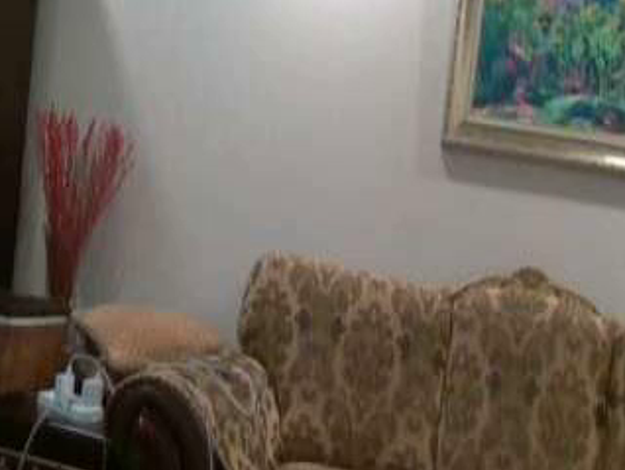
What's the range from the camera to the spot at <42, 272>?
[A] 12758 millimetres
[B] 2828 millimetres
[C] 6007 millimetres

[B]

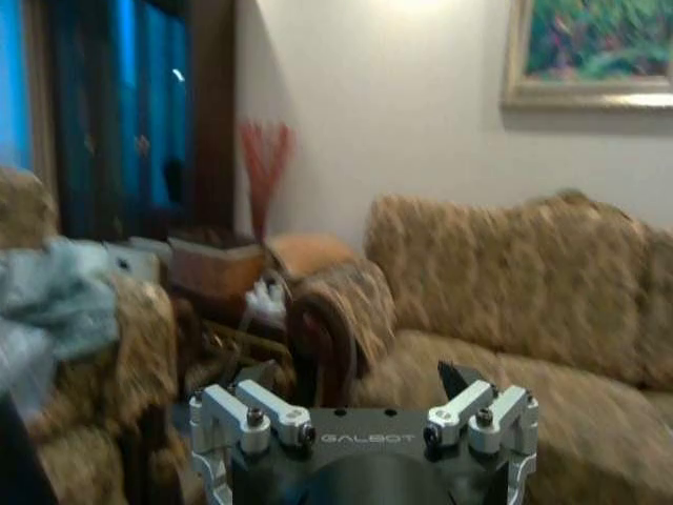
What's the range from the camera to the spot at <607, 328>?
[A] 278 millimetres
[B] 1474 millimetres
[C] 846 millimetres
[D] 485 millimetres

[B]

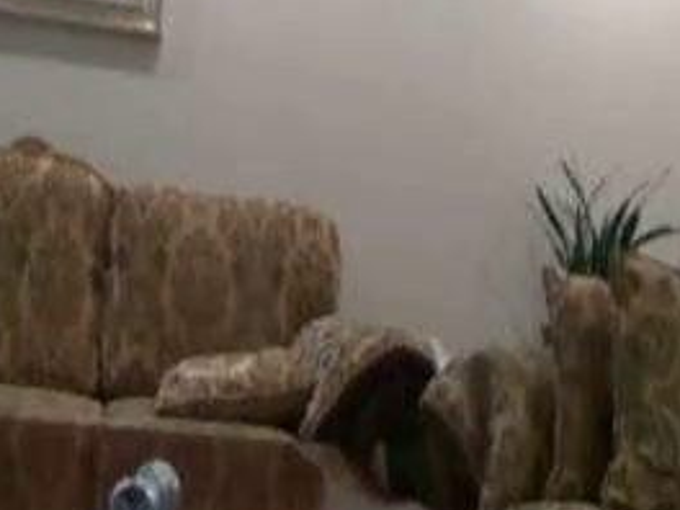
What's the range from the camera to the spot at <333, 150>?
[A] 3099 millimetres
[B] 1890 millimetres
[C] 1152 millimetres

[A]

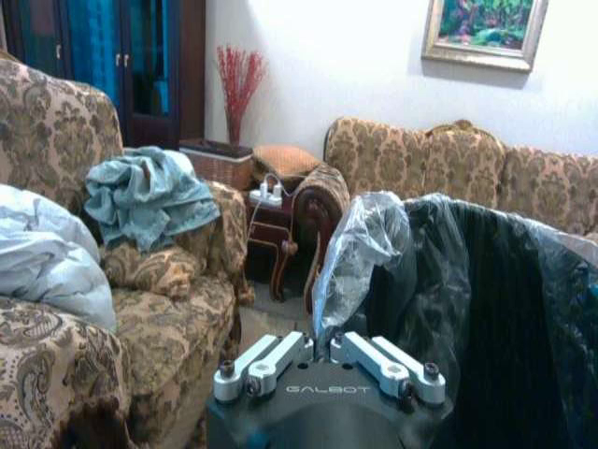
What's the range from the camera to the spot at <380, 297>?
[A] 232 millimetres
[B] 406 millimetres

[A]

